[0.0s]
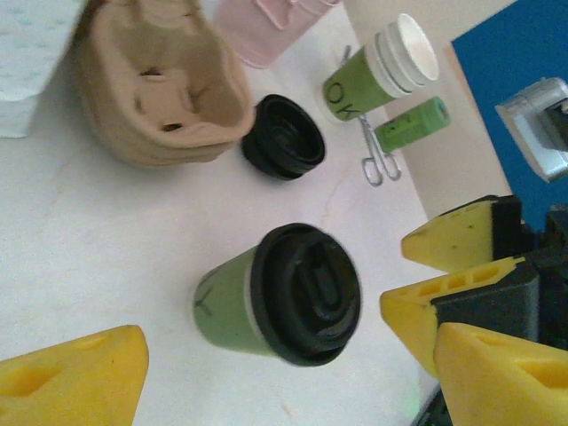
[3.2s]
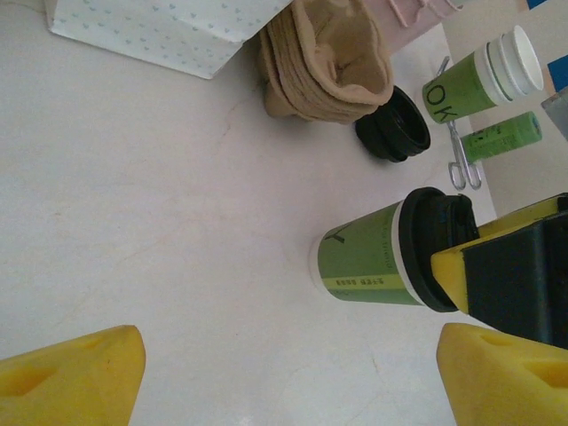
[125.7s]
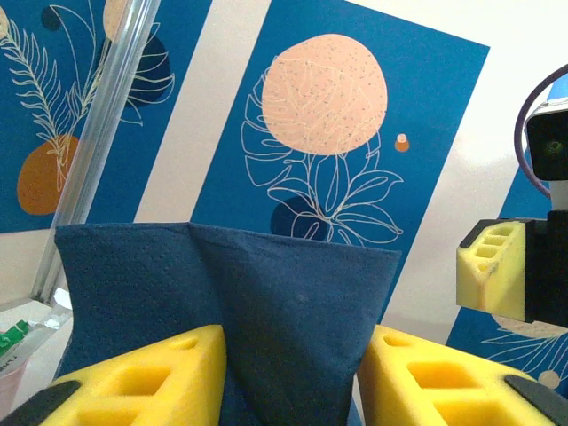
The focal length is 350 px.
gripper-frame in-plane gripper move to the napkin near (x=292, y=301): 0.00 m to the right, then 0.02 m up
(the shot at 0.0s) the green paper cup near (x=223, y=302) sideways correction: 0.04 m to the left
